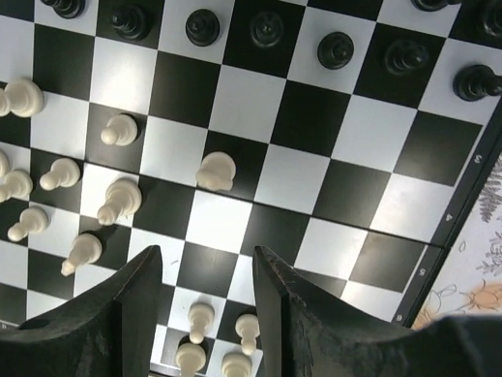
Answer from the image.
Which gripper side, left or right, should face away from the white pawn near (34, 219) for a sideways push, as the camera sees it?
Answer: right
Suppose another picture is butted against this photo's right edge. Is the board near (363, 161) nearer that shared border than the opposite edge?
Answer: yes
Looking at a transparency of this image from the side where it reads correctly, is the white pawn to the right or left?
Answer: left
